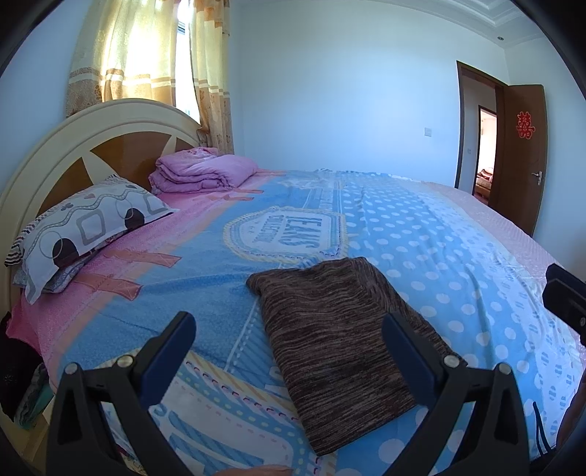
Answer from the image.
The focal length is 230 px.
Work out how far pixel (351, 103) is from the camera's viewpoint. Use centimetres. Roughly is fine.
178 cm.

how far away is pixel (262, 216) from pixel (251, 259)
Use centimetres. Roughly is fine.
21 cm.

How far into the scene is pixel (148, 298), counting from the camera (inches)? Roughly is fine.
11 in.

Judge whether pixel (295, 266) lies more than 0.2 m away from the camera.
Yes.

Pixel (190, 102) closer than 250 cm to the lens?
Yes.

